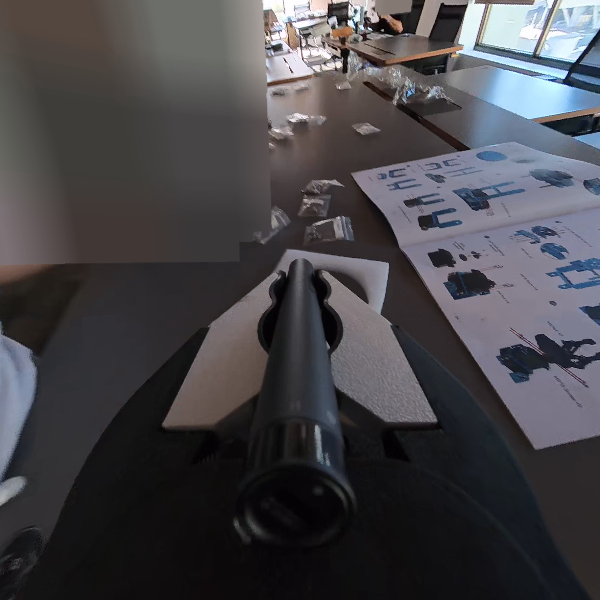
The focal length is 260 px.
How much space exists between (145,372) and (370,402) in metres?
0.240

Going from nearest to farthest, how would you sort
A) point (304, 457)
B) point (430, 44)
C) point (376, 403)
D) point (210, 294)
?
point (304, 457) → point (376, 403) → point (210, 294) → point (430, 44)

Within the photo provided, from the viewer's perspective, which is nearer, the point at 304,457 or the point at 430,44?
the point at 304,457

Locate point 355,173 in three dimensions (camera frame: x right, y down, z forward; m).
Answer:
(0.093, -0.212, 0.436)

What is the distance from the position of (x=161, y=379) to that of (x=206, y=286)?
0.796ft

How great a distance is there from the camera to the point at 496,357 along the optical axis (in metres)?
0.210

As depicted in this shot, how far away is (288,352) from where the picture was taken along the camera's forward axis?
61 millimetres

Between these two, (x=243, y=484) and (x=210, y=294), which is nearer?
(x=243, y=484)

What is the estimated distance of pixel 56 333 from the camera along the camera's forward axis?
289mm

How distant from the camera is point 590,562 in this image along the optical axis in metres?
0.136

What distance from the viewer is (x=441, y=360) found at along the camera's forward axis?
215mm

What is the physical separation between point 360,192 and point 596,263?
27.7 cm

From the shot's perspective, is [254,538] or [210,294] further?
[210,294]

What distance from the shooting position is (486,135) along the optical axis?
46.9cm

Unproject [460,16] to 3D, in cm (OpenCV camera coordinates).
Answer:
(154.1, -271.8, 246.8)

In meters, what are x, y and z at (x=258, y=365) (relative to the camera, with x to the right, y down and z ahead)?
(-0.012, 0.020, 0.080)

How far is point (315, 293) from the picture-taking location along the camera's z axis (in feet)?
0.382

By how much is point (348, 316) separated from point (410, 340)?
2.3 cm

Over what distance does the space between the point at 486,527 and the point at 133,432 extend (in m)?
0.073

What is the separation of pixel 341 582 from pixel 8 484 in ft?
0.885

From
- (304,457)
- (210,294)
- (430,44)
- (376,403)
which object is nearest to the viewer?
(304,457)

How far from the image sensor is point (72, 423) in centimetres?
22.2

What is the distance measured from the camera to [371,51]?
2.666 m
